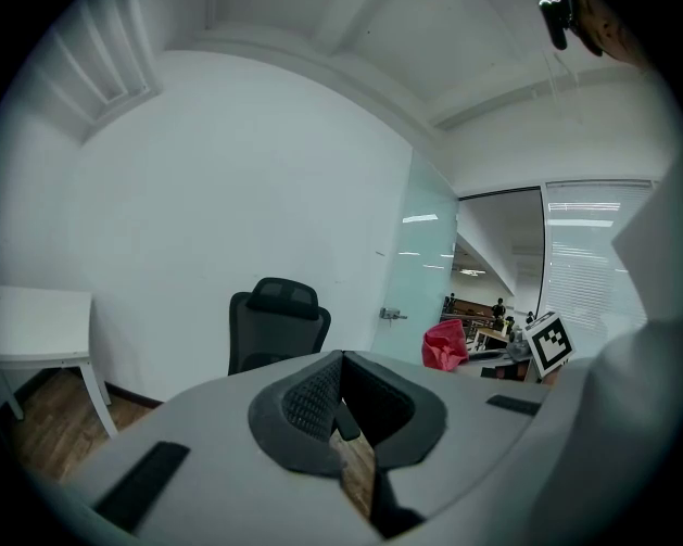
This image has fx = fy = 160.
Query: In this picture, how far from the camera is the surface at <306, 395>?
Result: 2.8 inches
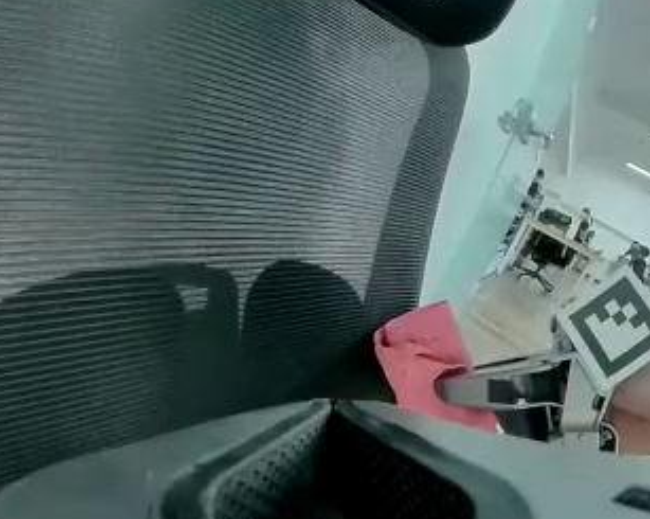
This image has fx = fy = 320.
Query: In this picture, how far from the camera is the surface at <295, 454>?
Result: 3.5 inches
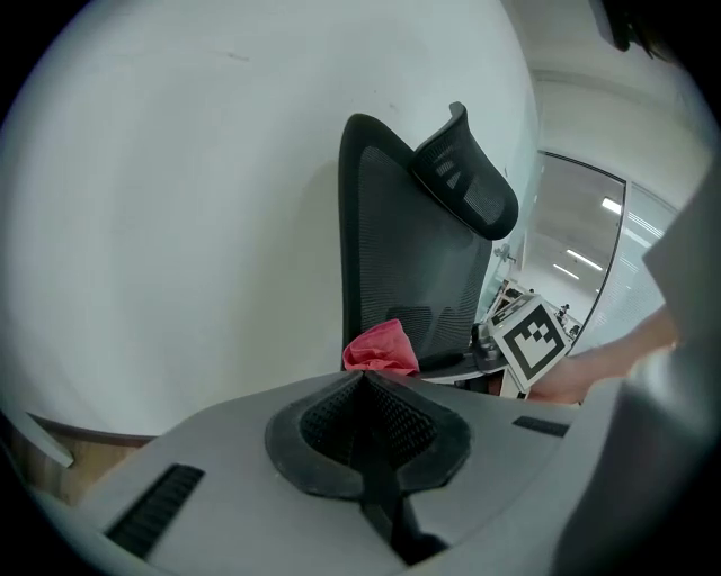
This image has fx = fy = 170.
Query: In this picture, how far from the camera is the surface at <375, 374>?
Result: 3.9 inches
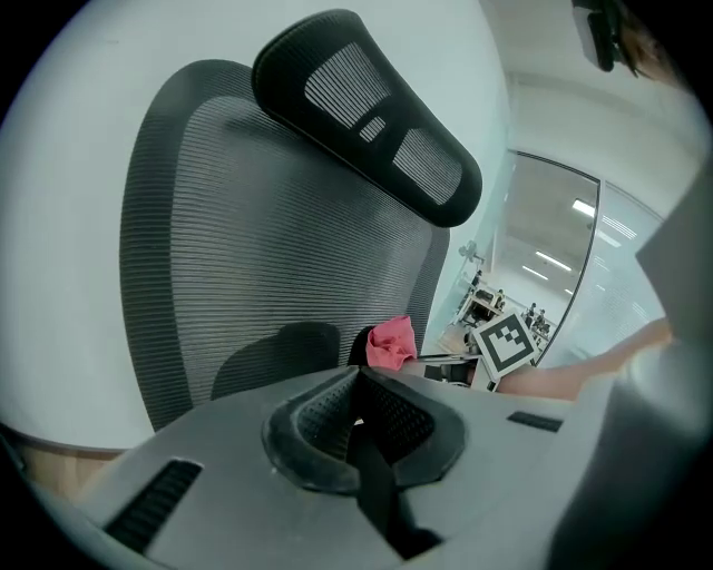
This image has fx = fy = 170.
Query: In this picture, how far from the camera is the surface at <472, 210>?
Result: 10.0 inches
